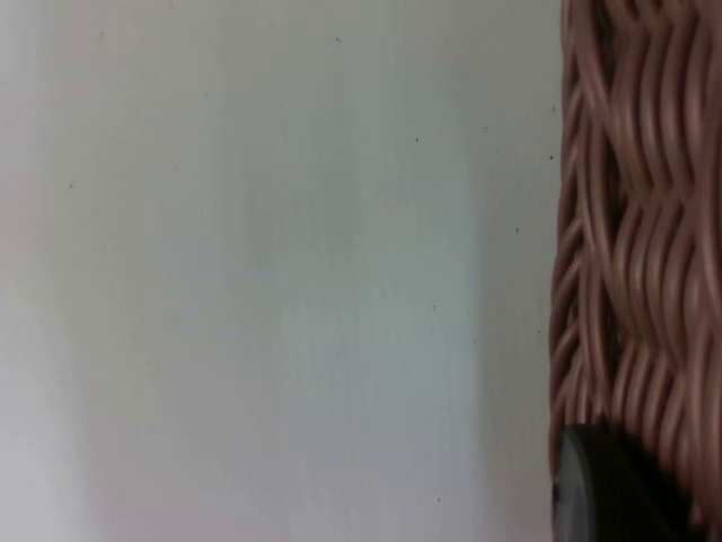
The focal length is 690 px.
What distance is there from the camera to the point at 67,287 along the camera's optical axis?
0.198 meters

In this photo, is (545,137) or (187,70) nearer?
(187,70)

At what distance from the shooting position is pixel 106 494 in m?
0.212

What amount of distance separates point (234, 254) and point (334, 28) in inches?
3.05

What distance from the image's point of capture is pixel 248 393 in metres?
0.226

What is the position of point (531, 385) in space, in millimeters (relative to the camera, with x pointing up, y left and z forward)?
(-40, -66, 275)

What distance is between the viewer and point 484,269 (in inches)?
10.10

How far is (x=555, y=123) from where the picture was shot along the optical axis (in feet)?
0.853

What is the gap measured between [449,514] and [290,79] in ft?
0.556

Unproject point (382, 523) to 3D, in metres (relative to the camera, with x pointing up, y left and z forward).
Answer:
(-0.088, -0.006, 0.255)

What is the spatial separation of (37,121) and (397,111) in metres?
0.109

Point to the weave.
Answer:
[633,226]

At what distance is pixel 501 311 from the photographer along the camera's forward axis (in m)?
0.262

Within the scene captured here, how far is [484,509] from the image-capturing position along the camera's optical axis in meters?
0.274

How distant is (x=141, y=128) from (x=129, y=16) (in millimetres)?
30

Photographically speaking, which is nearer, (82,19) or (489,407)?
(82,19)

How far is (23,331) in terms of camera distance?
19.5cm

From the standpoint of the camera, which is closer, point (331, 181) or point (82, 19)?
point (82, 19)
